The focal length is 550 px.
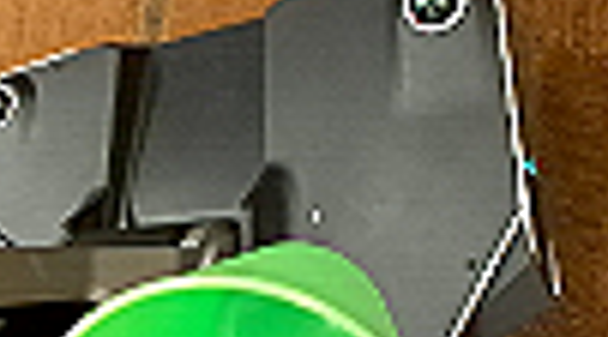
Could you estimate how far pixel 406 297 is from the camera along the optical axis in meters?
0.435

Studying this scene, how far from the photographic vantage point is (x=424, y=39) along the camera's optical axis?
479mm

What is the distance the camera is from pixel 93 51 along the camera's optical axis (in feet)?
2.095

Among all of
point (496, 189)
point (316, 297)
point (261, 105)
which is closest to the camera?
point (316, 297)

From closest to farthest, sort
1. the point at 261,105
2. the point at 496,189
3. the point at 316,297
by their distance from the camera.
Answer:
the point at 316,297, the point at 496,189, the point at 261,105

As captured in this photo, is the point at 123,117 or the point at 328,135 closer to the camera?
the point at 328,135

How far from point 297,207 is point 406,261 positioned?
0.360ft

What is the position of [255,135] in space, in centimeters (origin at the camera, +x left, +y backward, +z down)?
(4.7, -54.3, -3.3)

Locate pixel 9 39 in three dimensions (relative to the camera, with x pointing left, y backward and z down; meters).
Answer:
(0.580, -1.103, -0.255)

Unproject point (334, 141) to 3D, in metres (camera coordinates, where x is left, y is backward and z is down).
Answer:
(-0.028, -0.491, -0.024)

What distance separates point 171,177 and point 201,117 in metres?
0.071

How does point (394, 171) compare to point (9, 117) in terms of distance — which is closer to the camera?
point (394, 171)

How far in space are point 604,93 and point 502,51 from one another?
0.294 metres

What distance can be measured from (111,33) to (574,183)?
2.640ft

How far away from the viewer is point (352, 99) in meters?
0.494

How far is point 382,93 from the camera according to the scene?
484 millimetres

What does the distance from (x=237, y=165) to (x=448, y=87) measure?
217 millimetres

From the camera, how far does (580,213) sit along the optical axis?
65.1cm

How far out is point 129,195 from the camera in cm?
60.0

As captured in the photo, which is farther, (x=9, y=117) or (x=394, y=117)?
(x=9, y=117)

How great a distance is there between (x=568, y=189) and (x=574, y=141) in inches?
2.39

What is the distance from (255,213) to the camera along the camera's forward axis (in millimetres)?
505

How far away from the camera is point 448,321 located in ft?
1.346
